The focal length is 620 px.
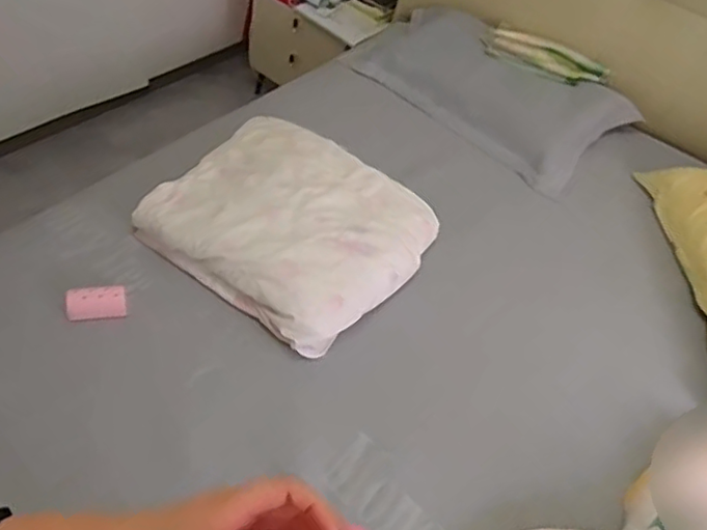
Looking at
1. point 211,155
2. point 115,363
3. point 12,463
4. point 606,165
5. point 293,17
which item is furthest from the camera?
point 293,17

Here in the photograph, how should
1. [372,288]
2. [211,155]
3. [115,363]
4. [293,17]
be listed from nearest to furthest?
[115,363], [372,288], [211,155], [293,17]

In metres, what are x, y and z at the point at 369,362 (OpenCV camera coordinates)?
(0.027, 0.183, 1.177)

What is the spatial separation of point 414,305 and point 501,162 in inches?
19.76

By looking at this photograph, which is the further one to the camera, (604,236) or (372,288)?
(604,236)

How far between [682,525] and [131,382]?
2.963 feet

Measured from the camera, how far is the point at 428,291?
4.309 ft

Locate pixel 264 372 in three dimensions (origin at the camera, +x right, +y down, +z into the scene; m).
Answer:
(-0.157, 0.188, 1.077)

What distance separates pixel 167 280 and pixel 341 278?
34.3 centimetres

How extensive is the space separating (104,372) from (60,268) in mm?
238

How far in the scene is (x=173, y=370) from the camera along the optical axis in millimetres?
1057

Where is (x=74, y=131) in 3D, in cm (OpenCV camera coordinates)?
(-91.2, -43.8, 194.0)

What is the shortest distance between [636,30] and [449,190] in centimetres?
69.4

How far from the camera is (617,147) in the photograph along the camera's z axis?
1710mm

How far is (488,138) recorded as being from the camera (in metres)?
1.578

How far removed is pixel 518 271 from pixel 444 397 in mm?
370

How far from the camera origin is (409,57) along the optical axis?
1.724 meters

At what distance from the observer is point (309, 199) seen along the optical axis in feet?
4.051

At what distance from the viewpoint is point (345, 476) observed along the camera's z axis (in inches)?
39.22

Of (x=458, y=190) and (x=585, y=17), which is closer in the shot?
(x=458, y=190)

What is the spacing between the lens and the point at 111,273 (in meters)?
1.157

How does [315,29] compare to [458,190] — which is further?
[315,29]

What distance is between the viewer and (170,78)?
2.149 meters
